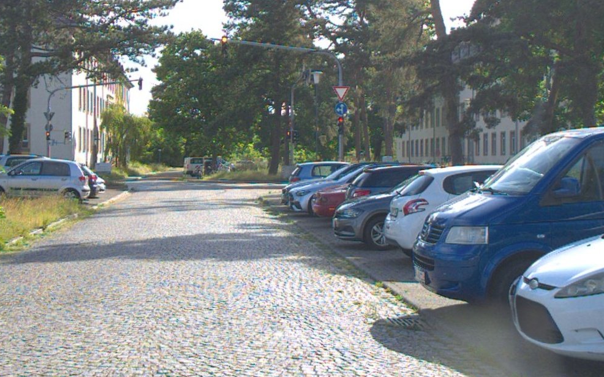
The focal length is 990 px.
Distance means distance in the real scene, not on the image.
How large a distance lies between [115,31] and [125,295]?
4220 cm

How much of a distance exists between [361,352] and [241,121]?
231ft

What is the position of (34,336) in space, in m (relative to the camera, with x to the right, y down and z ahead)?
(-2.36, 1.25, 8.63)

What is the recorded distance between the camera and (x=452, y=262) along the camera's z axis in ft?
33.1

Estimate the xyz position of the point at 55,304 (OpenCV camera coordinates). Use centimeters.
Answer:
(-266, 120, 1056)

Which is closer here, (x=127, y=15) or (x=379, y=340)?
(x=379, y=340)

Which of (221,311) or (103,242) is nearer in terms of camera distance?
(221,311)

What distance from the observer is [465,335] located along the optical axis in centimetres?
963

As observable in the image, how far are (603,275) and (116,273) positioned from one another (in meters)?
7.40

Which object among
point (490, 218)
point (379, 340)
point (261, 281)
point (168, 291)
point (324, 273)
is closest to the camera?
point (379, 340)

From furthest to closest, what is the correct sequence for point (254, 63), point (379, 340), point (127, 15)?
point (254, 63) → point (127, 15) → point (379, 340)

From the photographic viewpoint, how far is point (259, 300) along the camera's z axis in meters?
11.1

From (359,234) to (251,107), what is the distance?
57.3 meters

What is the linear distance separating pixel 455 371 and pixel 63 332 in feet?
11.3

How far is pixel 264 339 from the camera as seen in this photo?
8833 millimetres

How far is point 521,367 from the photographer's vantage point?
7988 mm

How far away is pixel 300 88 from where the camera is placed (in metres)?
73.7

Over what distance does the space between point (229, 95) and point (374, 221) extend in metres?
58.7

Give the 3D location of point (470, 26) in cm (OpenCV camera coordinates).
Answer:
(569, -528, 3411)

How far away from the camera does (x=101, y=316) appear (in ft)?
31.7

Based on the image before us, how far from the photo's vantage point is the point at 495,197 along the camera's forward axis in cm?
1029

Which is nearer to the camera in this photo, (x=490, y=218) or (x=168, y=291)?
(x=490, y=218)

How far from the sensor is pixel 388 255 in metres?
17.2
